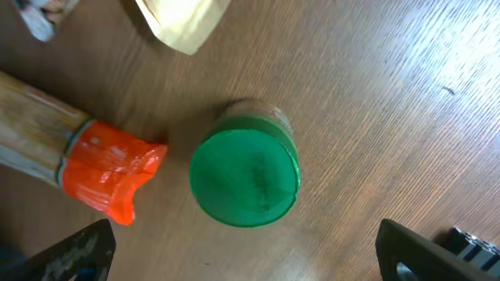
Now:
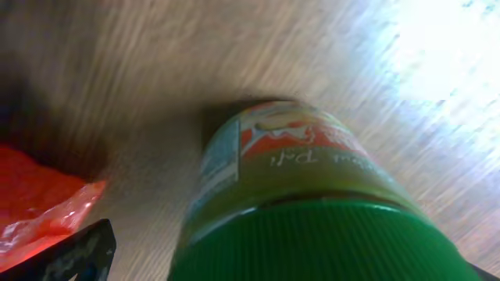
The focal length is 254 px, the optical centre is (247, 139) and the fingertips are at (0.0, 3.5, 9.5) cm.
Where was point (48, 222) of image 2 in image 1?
[143, 164]
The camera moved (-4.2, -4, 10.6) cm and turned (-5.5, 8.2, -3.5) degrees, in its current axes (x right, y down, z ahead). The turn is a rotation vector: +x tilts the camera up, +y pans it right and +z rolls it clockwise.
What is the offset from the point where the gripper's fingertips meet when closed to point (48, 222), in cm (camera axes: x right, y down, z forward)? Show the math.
Same point in image 1: (143, 164)
Lens distortion: small
Corrected for the turn = (143, 164) rotated by (5.5, -8.2, 3.5) degrees = (97, 132)
Shift in y = 132 - 222 = -90 px
Pixels from centre = 132 - 139 = -7 px
Depth = (focal length * move down - pixels from centre * move ahead) / shift = (254 * (-4) - (-7) * 10.6) / (-90) = (-1016 - (-74.2)) / (-90) = -941.8 / (-90) = 10.5 cm
Right of the camera ~ -8.4 cm
Down from the camera ~ 3.5 cm
From the fingertips = (right, down, depth) - fingertips = (-8.4, 3.5, 10.5) - (0.0, 3.5, 9.5) = (-8.4, 0.0, 1.0) cm
Would the fingertips close on that exact spot? no
